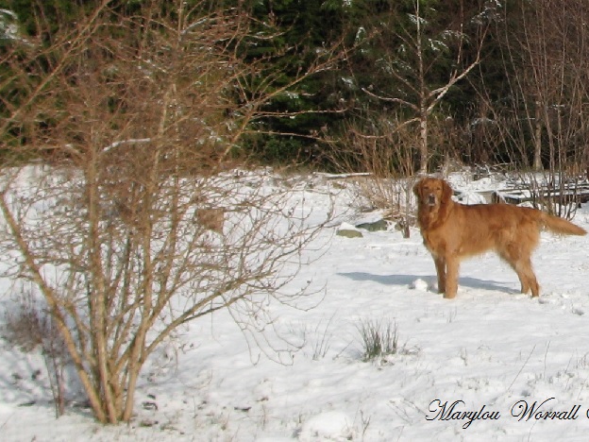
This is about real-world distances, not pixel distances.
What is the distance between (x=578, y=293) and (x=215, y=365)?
419 centimetres

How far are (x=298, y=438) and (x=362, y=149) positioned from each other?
32.2 ft

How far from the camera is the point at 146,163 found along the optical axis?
4.53m

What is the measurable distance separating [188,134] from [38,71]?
45.7 inches

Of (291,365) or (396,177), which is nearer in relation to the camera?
(291,365)

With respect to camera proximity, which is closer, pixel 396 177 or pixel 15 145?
pixel 15 145

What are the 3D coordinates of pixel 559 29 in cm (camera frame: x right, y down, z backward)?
(550, -397, -1655)

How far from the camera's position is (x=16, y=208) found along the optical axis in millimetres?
4752

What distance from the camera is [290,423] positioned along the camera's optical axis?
202 inches

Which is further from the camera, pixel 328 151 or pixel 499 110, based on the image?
pixel 499 110

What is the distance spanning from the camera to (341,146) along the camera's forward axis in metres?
21.8

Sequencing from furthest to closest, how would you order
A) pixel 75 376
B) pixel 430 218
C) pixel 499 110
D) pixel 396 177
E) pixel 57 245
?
1. pixel 499 110
2. pixel 396 177
3. pixel 430 218
4. pixel 75 376
5. pixel 57 245

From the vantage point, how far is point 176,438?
5.00 metres

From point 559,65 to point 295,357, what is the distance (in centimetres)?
1168

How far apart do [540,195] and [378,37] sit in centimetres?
1053

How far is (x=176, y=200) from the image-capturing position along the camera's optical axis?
467 centimetres

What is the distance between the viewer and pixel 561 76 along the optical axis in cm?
1589

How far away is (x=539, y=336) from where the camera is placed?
6682 millimetres

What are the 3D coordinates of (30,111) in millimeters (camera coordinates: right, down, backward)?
(-1569, -649, -4643)

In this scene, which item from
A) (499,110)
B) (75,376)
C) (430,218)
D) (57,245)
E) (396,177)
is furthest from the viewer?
(499,110)

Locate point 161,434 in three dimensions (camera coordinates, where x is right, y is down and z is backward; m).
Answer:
(-0.86, 1.38, -5.07)

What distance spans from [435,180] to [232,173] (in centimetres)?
414

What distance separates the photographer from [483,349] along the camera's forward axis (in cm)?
633
